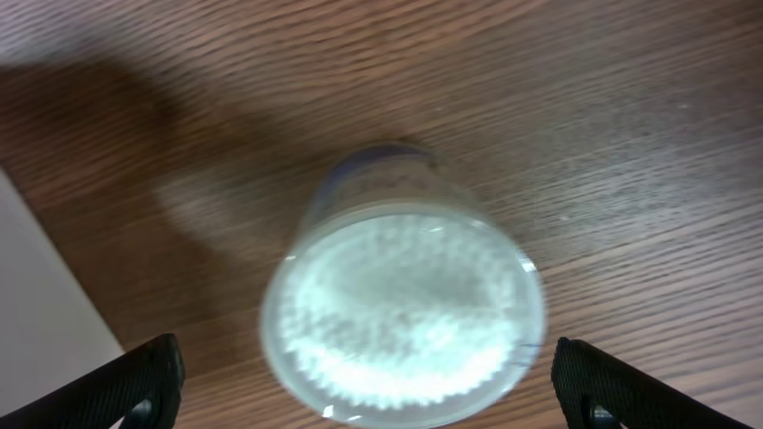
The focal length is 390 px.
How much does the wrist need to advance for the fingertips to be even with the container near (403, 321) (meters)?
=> 0.018
